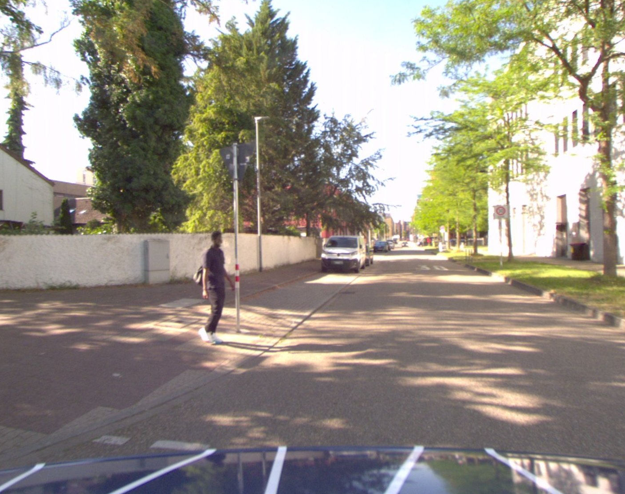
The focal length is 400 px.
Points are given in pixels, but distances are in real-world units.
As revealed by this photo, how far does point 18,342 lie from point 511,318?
945 centimetres

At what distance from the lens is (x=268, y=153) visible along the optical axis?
22.2m

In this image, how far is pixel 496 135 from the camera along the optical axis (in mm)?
20953

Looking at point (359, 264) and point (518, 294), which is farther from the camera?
point (359, 264)

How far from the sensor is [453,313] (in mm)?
9676

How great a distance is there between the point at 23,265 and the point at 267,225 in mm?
15604

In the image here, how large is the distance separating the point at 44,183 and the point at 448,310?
28.4 metres

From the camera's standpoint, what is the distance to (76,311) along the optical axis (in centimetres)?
878

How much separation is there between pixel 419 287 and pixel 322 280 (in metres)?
4.45

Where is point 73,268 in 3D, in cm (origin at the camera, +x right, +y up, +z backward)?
(-715, -64, -1155)

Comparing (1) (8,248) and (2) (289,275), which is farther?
(2) (289,275)

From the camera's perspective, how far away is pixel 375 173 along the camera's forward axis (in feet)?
103

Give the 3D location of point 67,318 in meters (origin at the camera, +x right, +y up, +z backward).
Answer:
(-5.02, -1.45, -7.91)

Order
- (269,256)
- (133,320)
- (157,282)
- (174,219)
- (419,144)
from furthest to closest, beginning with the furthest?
1. (419,144)
2. (269,256)
3. (174,219)
4. (157,282)
5. (133,320)

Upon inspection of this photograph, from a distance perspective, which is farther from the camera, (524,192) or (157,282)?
(524,192)

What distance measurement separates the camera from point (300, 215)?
25372 millimetres

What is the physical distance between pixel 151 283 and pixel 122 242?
5.09 ft

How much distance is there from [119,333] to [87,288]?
586 cm

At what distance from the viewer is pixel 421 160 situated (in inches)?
2127

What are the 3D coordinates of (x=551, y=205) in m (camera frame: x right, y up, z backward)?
(17.10, 3.00, -30.43)

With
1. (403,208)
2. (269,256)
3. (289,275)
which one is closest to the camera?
(289,275)

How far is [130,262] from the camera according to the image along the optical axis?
1238cm

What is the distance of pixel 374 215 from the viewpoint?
1178 inches
